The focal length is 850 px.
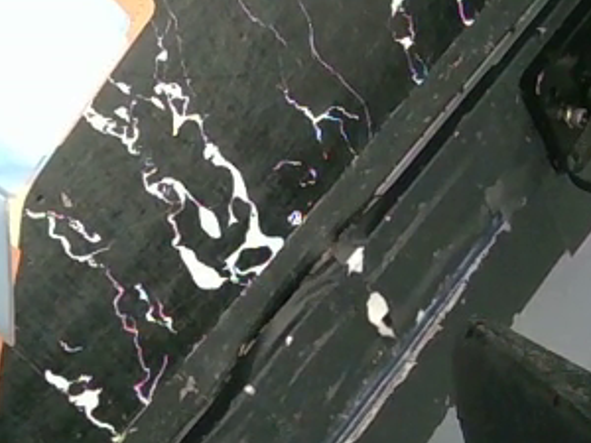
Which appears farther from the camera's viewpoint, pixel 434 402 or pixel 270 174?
pixel 434 402

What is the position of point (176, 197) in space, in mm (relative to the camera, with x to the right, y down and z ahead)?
(-44, -9, 309)

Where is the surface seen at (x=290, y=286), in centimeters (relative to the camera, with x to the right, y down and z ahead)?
(-0.3, 2.7, 36.1)

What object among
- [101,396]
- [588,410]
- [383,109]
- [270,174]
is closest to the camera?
[588,410]

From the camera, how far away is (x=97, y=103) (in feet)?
0.916

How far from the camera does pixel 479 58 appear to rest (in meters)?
0.402

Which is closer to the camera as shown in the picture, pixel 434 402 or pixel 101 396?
pixel 101 396

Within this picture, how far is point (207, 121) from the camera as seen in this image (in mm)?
310

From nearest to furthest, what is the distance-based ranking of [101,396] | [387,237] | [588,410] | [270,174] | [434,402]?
[588,410]
[101,396]
[270,174]
[387,237]
[434,402]

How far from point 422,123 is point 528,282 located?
128mm

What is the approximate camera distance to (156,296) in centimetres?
31.3

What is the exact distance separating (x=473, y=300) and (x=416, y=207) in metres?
0.067

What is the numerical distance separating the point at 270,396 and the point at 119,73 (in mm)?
159

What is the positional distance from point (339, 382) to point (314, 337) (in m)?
0.031

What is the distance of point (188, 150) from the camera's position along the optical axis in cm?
30.7

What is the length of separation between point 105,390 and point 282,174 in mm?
108

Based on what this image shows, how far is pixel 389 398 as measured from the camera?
41.3 cm

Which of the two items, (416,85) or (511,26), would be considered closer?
(416,85)

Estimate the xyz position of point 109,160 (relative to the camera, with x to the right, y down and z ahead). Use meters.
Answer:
(-0.064, -0.021, 0.287)

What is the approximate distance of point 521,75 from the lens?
1.406ft

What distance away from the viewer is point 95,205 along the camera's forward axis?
28.7 centimetres

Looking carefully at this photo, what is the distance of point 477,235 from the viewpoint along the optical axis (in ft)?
1.426

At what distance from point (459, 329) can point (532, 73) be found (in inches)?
5.14
